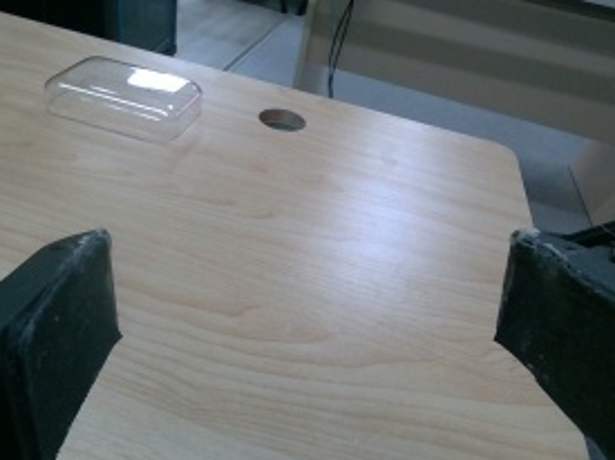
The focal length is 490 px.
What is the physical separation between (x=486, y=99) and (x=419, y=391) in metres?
1.32

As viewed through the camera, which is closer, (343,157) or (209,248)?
(209,248)

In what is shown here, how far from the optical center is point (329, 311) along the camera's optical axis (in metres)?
0.30

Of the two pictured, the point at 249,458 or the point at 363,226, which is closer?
the point at 249,458

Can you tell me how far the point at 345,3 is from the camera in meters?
1.34

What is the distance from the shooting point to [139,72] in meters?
0.48

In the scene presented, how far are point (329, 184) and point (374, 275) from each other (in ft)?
0.37

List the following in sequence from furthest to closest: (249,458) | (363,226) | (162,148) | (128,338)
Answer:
(162,148) > (363,226) > (128,338) > (249,458)

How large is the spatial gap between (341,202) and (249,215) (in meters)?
0.08

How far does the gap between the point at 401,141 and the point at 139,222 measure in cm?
28.4

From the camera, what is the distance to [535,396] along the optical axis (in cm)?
27.7

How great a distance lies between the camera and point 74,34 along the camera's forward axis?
587 millimetres

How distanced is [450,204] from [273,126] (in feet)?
0.63

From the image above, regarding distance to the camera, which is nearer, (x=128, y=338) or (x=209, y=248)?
(x=128, y=338)

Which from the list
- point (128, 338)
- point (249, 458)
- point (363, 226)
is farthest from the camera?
point (363, 226)

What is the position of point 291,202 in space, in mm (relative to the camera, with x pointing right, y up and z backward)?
(-13, 22, -388)

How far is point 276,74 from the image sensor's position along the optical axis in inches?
84.79

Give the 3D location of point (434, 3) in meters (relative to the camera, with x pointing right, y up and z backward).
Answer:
(0.333, 0.596, -1.306)

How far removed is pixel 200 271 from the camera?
1.019 feet

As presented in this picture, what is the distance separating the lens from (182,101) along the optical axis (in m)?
0.44

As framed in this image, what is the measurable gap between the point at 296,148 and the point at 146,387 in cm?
28.0

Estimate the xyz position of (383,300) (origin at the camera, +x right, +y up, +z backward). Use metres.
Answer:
(0.049, -0.046, -0.318)

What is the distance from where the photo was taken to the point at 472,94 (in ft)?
4.66
